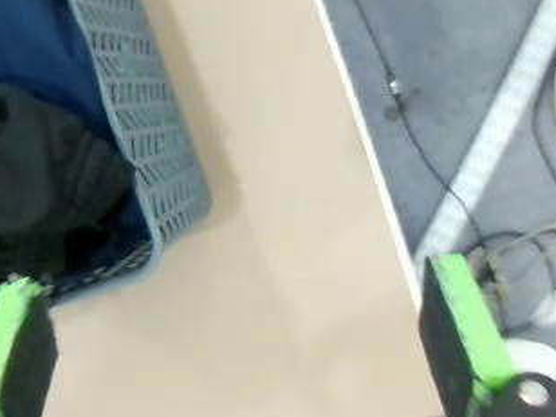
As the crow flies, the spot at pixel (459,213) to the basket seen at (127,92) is 41.8 inches.
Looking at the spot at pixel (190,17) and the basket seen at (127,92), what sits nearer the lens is the basket seen at (127,92).
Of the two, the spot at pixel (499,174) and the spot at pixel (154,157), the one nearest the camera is the spot at pixel (154,157).
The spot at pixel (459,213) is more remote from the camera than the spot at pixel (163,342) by 32.1 inches.
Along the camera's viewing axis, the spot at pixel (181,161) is 17.5 inches out.
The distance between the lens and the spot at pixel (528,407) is 3.6 inches.
